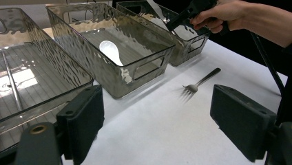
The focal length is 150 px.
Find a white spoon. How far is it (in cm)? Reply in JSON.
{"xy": [110, 51], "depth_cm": 34.8}
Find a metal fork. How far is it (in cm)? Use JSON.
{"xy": [199, 82], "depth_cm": 35.8}
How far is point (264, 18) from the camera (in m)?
0.298
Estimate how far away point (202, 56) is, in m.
0.462
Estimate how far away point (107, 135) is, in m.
0.218
